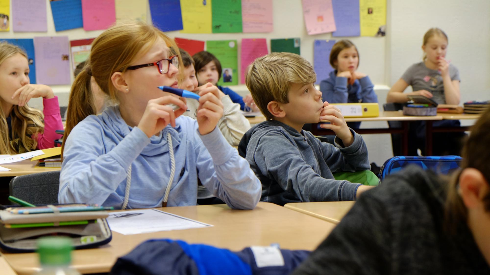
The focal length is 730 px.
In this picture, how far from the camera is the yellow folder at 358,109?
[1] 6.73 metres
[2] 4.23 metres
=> 2
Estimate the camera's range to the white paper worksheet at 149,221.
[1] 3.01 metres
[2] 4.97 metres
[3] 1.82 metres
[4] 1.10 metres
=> 3
